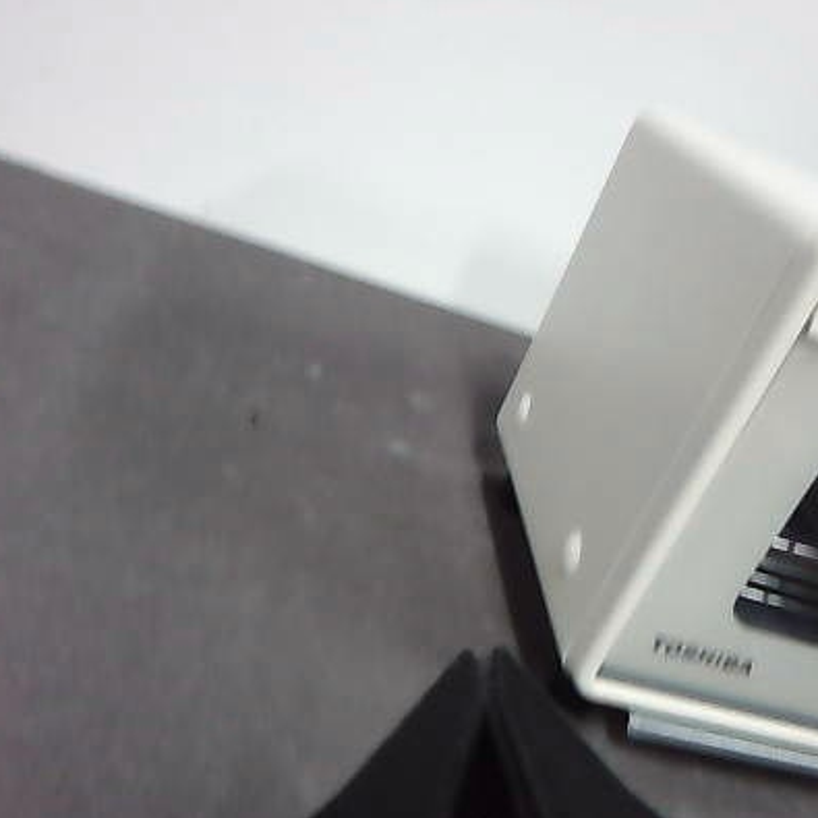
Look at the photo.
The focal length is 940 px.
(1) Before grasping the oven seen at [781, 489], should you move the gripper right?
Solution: yes
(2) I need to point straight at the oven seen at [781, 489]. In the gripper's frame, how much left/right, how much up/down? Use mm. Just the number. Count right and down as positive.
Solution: [94, 48]
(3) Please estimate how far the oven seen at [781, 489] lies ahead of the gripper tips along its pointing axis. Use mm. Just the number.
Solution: 174
